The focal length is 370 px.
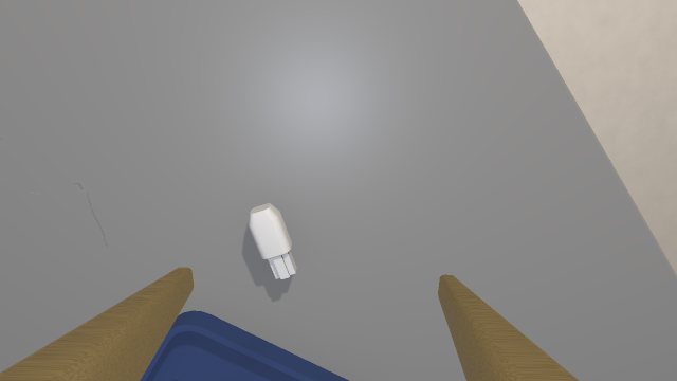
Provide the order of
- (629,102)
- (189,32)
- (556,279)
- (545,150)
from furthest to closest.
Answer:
(629,102) > (556,279) > (545,150) > (189,32)

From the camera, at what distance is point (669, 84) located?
3.439 ft

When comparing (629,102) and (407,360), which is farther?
(629,102)

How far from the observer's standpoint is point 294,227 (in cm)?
20.9

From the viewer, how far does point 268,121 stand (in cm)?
18.9

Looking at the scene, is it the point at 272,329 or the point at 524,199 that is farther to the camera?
the point at 272,329

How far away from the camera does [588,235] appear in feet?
0.707

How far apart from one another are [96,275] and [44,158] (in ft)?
0.232

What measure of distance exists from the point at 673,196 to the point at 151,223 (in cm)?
149.4

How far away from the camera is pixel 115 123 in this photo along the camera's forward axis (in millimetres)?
188

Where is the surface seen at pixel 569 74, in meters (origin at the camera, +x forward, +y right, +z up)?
(1.032, 0.643, 0.322)

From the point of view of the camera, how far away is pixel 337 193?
0.665ft

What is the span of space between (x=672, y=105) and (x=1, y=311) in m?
1.472

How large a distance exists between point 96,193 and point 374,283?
16.2 cm

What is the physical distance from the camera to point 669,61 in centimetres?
102.9

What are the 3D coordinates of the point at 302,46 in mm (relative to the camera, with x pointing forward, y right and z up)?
(178, -18, 69)

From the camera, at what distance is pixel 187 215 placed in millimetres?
204
